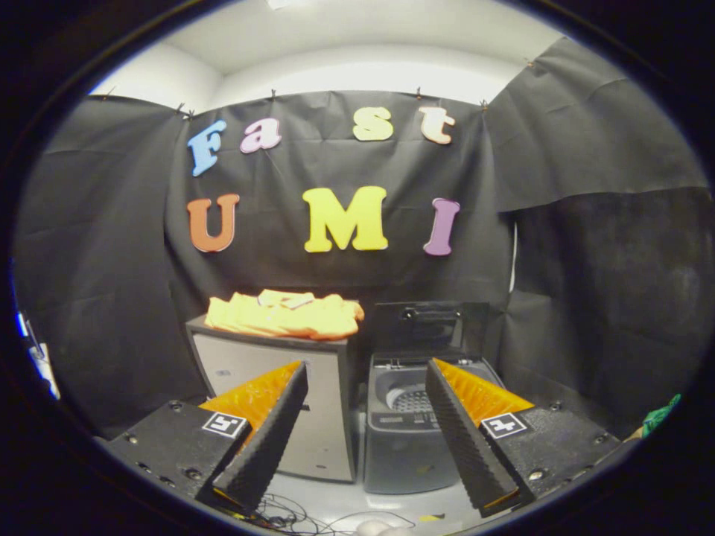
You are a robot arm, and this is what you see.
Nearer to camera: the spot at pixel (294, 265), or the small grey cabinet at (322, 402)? the small grey cabinet at (322, 402)
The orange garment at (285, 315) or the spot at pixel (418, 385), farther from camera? the spot at pixel (418, 385)
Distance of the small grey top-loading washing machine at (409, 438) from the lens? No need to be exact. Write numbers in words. sixteen inches
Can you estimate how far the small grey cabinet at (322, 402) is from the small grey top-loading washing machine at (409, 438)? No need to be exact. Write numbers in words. nine inches
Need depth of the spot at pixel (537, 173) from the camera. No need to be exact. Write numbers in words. twenty-four inches
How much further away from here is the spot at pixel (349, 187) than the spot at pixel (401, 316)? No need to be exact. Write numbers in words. eleven inches
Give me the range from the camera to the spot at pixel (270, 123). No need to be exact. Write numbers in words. thirty-four inches
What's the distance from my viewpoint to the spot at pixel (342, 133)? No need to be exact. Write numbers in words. thirty-five inches
